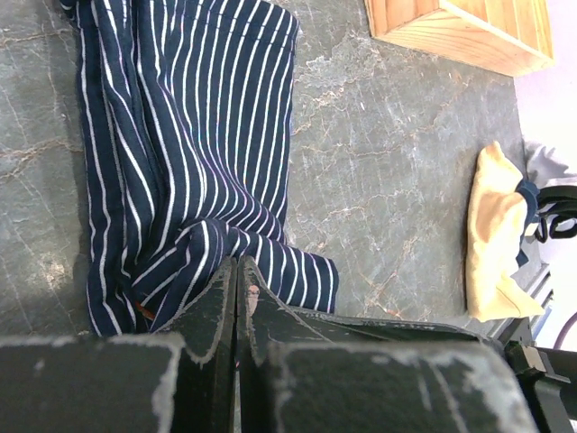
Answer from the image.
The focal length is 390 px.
[INFO] remaining end effector advance to the striped cloth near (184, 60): 7.1 cm
[INFO] lateral correction for the striped cloth: Left 2.1 cm
